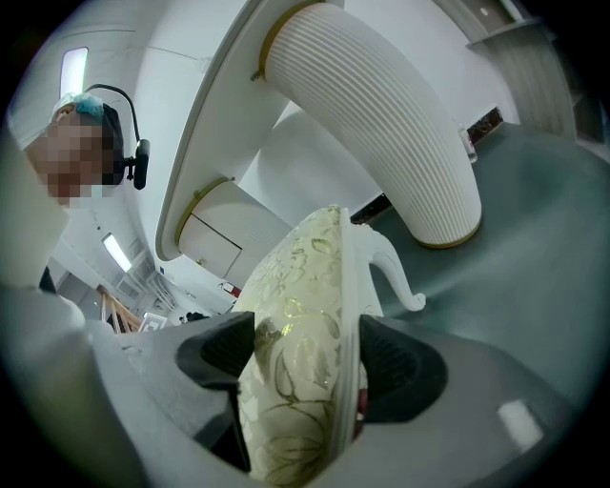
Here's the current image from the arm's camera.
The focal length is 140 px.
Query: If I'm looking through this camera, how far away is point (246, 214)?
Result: About 515 millimeters
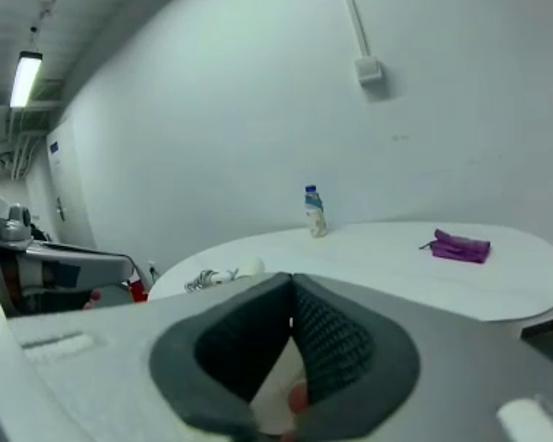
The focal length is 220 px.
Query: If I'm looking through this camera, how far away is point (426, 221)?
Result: About 772 millimeters
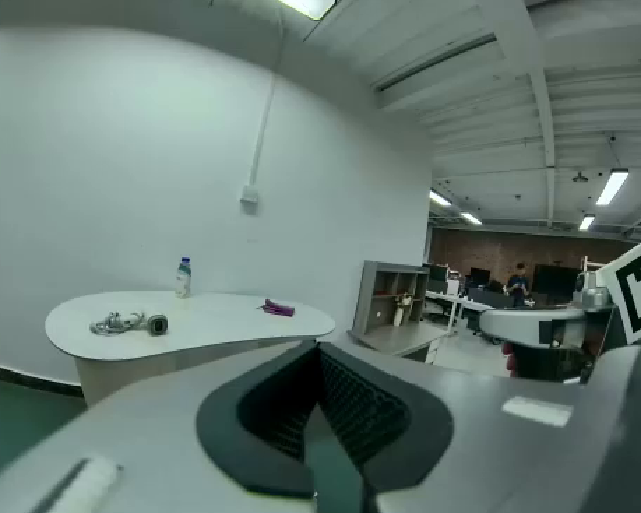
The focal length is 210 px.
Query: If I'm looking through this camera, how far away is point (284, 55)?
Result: About 1088 millimeters
